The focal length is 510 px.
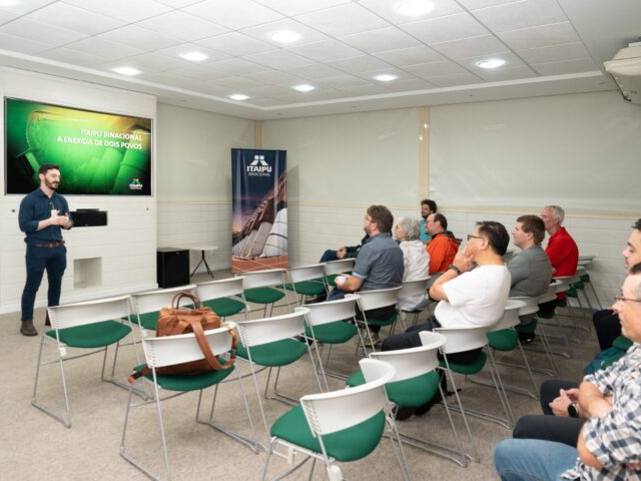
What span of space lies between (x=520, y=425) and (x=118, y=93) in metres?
6.98

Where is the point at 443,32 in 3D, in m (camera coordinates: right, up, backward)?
(1.14, 1.93, -4.75)

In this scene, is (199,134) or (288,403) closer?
(288,403)

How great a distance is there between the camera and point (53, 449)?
119 inches

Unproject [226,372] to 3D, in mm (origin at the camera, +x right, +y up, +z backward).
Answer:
(-556, -782, -3038)

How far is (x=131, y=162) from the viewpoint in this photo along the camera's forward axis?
25.0 feet

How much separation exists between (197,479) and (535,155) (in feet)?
21.5

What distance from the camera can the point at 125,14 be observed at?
175 inches

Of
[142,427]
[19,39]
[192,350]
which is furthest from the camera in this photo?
[19,39]

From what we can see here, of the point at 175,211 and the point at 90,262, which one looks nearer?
the point at 90,262

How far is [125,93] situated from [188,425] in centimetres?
559

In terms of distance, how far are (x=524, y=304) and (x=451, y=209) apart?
15.6 ft

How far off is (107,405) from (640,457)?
11.1ft

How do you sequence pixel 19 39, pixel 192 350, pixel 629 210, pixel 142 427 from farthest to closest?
pixel 629 210, pixel 19 39, pixel 142 427, pixel 192 350

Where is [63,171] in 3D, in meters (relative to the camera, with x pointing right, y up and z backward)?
(-3.42, 0.91, -6.80)

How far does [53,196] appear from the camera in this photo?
18.1 feet

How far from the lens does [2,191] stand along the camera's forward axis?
20.4 ft

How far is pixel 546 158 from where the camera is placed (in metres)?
7.38

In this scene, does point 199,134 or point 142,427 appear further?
point 199,134

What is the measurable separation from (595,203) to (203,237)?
647 centimetres

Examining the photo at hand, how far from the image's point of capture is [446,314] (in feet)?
10.8

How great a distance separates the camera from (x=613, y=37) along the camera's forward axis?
4.59 meters

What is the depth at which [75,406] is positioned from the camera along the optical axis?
12.0ft
